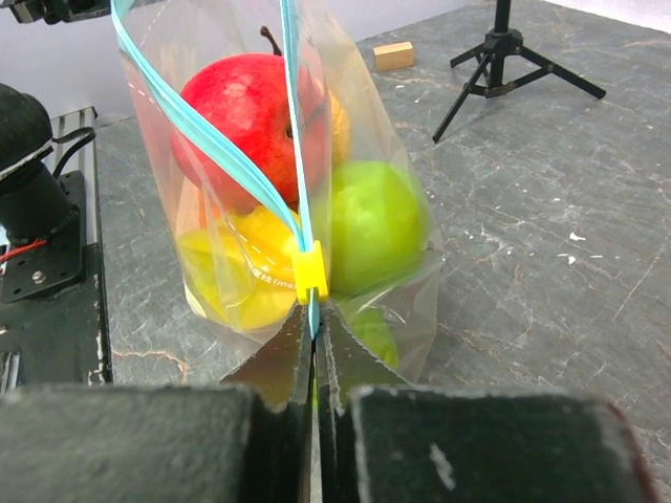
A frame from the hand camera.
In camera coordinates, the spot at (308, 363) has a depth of 9.7 cm.
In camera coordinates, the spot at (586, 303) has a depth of 30.3 cm.
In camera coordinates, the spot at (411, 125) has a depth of 49.9 cm.
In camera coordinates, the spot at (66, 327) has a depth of 35.0 cm.
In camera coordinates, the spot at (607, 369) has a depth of 26.8 cm.
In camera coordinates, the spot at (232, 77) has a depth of 19.5 cm.
